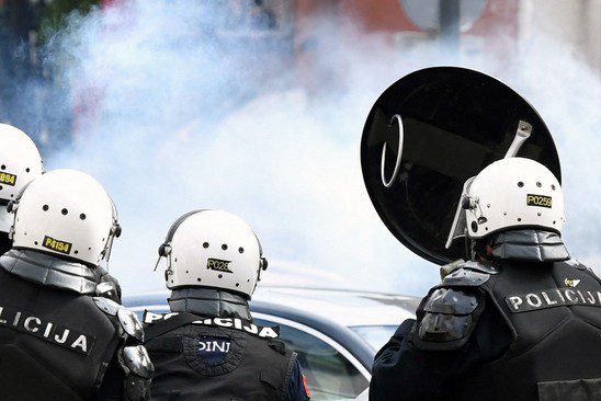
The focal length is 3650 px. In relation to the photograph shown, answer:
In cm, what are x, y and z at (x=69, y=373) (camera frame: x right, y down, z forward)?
(-62, 47, 986)

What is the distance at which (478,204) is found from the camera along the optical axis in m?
10.7

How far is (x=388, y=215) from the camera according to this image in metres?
13.0

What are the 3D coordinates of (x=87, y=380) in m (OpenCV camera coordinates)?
(-0.58, 0.49, 9.89)

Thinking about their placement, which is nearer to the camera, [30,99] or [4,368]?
[4,368]

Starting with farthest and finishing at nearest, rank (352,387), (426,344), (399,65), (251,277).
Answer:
(399,65) > (352,387) > (251,277) > (426,344)

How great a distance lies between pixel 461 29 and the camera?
1036 inches

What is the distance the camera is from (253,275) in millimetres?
11690

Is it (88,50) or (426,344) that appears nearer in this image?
(426,344)

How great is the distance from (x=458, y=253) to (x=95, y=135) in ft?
121

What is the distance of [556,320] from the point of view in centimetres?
1012

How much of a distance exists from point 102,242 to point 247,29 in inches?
1652

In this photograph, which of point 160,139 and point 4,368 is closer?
point 4,368

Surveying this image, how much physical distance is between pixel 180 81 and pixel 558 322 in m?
38.4

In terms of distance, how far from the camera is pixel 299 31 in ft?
187

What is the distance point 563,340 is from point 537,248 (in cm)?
45

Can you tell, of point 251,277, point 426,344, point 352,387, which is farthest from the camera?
point 352,387

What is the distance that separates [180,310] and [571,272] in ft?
4.80

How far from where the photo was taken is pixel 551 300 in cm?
1022

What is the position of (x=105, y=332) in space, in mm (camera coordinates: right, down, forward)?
(-532, 362, 10004)

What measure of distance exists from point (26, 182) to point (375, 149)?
1.91 metres

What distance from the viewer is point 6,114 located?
55.3 metres

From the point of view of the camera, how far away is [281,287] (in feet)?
60.3
